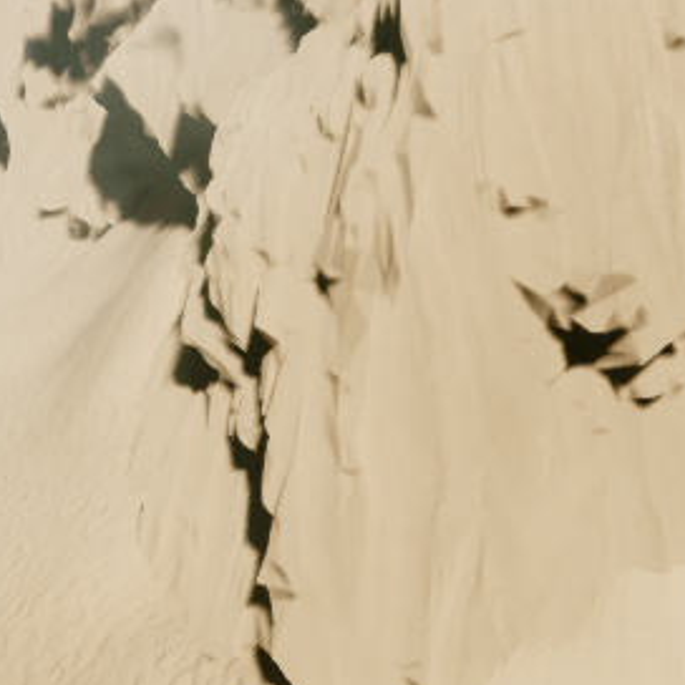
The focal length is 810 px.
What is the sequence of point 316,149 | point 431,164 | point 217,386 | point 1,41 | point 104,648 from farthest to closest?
1. point 1,41
2. point 217,386
3. point 316,149
4. point 104,648
5. point 431,164

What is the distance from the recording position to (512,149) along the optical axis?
13.5 meters

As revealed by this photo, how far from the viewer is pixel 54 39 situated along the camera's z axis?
144 feet

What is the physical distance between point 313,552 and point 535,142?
7.80 meters

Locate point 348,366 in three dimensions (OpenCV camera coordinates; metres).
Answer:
(0.21, 0.39, 14.37)

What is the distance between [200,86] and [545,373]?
57.1 feet

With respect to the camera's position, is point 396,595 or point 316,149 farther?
point 316,149

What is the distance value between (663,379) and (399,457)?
15.6ft

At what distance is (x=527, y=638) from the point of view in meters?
12.9

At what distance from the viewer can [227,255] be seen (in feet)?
60.7

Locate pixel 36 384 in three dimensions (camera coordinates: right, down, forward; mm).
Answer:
(-9632, 1241, 28345)

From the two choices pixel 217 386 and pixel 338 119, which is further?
pixel 217 386

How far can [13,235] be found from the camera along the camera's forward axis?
138 ft

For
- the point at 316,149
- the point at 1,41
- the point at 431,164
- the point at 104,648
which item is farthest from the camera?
the point at 1,41

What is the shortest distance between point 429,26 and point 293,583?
10403 millimetres

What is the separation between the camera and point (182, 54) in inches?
1222

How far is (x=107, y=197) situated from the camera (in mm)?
39263

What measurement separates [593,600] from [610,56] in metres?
9.22

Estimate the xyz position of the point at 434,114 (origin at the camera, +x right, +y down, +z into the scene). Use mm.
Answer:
(1708, -4096, 14111)

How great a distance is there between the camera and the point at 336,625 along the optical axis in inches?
522

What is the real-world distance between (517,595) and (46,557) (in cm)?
1156

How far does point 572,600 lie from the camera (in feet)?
42.3

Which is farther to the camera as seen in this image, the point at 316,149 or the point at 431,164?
the point at 316,149
